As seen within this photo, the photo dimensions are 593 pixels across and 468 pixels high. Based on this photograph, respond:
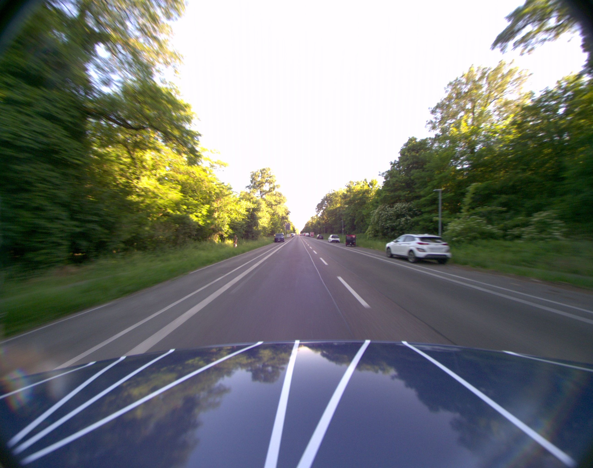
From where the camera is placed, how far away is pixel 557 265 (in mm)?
9289

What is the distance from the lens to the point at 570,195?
13.9m

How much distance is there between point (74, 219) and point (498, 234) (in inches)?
998

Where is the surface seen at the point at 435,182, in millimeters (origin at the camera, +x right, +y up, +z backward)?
(14288, 5559, -21540)

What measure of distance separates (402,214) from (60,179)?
1119 inches

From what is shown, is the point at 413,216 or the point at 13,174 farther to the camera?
the point at 413,216

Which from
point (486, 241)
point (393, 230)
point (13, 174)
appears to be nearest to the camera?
point (13, 174)

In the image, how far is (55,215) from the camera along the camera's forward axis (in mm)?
8513

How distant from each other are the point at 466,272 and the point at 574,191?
1274 centimetres

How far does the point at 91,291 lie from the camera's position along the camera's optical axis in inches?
227

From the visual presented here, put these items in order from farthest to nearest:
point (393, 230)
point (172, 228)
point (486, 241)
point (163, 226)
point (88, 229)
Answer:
point (393, 230) → point (172, 228) → point (163, 226) → point (486, 241) → point (88, 229)

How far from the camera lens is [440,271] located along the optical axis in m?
9.50

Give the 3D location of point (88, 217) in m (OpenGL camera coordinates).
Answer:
(-10.31, 0.93, -10.28)

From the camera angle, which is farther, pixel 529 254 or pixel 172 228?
pixel 172 228

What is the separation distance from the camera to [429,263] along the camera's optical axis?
483 inches

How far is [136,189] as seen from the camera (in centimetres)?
1770

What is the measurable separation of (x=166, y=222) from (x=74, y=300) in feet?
42.8

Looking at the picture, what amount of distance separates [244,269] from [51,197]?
8.13m

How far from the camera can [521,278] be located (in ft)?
25.6

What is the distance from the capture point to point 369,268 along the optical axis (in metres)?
9.73

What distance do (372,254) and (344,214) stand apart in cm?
5650

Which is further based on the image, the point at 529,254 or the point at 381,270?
the point at 529,254

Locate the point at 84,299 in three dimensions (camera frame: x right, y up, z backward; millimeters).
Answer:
(-5561, -1660, -5443)
